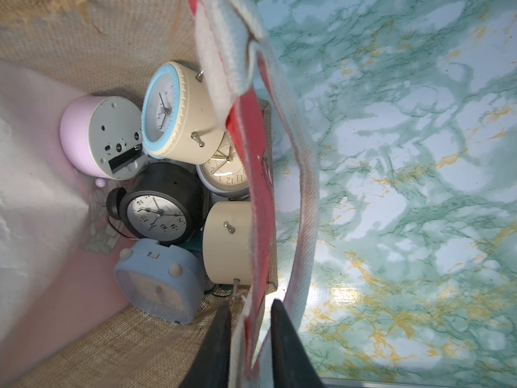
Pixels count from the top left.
Query: need to line up on the tan burlap bag at (x=123, y=346), how much each way
Result: Left 12 centimeters, then down 13 centimeters
Query: how far away is the tan burlap bag at (x=123, y=346) from the camera in this shot
Result: Roughly 21 centimeters
